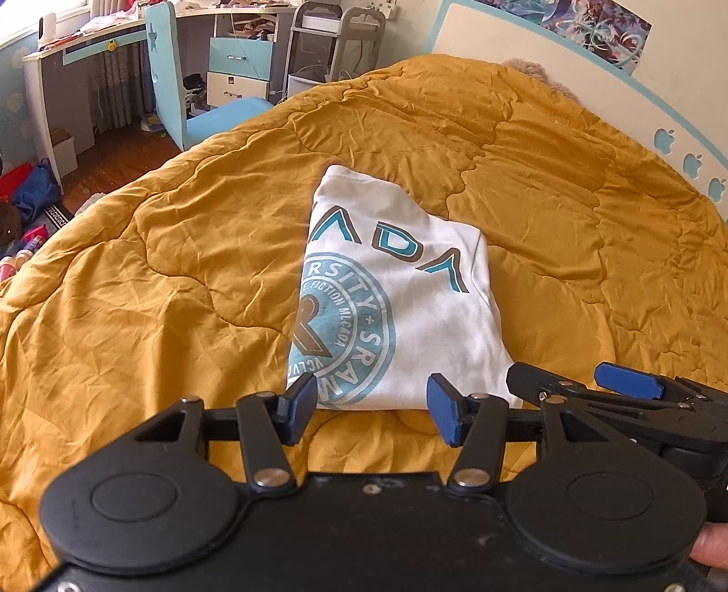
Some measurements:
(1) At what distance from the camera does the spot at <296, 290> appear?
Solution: About 13.5 inches.
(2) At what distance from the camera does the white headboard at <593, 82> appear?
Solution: About 34.0 inches.
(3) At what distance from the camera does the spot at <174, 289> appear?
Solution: About 11.5 inches.
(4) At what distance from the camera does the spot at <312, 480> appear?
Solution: About 2.4 inches.
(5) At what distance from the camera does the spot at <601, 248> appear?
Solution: About 23.4 inches.
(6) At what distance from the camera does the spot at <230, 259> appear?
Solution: About 13.5 inches.
